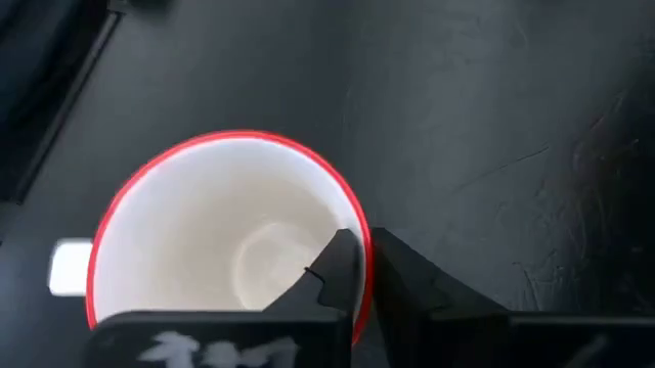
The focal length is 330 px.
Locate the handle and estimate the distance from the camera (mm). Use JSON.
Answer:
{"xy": [71, 267], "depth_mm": 197}

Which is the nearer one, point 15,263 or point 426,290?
point 426,290

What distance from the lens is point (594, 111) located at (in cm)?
20.1

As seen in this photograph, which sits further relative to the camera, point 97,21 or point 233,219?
point 97,21

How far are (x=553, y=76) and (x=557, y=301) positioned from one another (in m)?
0.137

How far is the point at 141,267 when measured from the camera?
11.7 cm

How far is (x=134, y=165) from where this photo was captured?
211 millimetres

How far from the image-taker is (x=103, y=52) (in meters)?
0.230

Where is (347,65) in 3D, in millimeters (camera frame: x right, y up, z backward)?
(11, 79, -217)

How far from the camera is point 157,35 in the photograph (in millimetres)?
231

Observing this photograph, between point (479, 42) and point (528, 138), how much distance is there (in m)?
0.071

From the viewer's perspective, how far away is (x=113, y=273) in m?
0.108

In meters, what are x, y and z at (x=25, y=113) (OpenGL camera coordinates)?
(-0.208, 0.049, -0.223)

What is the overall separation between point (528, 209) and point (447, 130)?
2.57 inches

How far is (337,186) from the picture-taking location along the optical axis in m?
0.102

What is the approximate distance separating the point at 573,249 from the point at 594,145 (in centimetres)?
6.5

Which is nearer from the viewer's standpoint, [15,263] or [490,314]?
[490,314]

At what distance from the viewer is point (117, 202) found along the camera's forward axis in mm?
110
